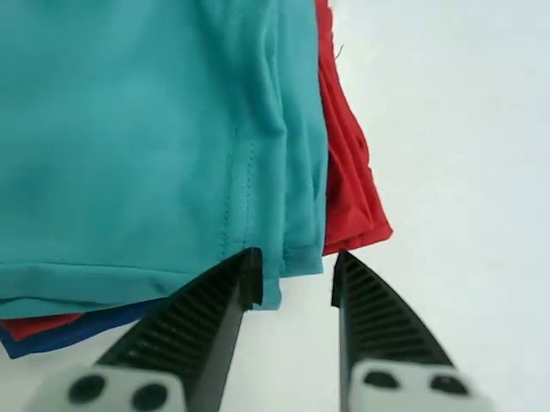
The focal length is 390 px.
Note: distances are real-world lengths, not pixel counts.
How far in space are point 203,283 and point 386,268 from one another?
0.141 m

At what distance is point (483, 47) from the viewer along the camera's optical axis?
0.230m

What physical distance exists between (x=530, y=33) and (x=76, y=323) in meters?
0.290

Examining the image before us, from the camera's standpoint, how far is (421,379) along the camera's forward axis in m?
0.076

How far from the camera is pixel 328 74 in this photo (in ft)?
0.483

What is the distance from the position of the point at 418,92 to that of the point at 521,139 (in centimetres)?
6.8

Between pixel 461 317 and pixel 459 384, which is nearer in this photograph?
pixel 459 384

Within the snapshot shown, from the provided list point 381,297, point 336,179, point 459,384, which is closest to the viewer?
point 459,384

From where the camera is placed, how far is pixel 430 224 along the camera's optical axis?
0.227m

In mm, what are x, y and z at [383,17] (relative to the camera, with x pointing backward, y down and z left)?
(-224, -109, -58)

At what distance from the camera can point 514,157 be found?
231 mm

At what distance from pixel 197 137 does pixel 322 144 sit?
50mm

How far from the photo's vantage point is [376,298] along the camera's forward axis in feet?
0.348

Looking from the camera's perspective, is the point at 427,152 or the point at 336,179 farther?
the point at 427,152

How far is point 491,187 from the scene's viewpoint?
0.230 meters

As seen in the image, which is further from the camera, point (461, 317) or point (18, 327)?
point (461, 317)

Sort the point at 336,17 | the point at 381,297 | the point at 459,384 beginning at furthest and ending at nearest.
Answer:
1. the point at 336,17
2. the point at 381,297
3. the point at 459,384

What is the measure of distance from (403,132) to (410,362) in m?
0.167

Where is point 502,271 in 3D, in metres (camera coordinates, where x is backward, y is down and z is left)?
(-0.231, 0.039, -0.130)

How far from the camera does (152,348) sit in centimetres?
8.7

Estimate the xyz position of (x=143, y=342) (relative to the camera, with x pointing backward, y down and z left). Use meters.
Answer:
(-0.089, 0.031, 0.032)

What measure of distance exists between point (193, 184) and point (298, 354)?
12.5 centimetres

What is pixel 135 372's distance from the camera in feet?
0.254
